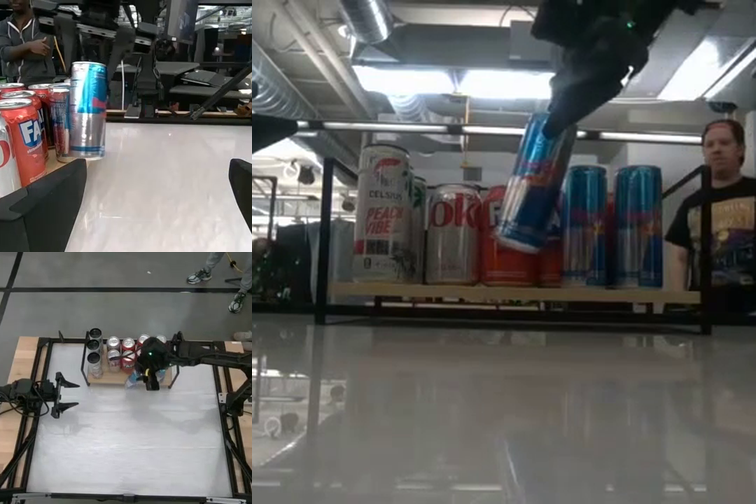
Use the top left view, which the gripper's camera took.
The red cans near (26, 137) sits 0.243 metres from the gripper's fingertips.
